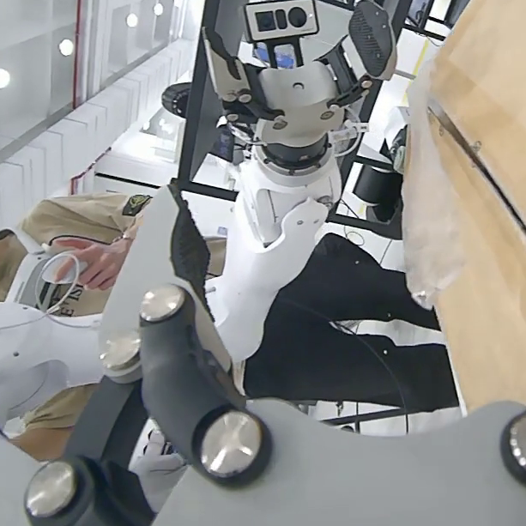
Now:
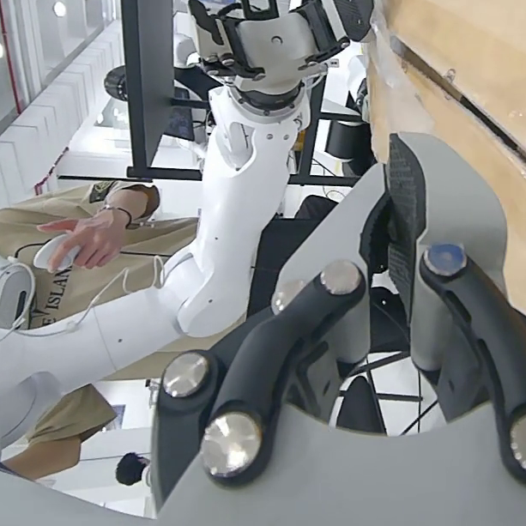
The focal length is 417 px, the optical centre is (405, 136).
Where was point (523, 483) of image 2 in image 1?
on the gripper
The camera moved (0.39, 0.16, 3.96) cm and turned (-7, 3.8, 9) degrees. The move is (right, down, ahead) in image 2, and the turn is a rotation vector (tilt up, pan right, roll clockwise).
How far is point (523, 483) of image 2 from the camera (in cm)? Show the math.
Same point in image 1: it moves with the camera, so can't triangulate
Estimated depth ~ 5.2 cm
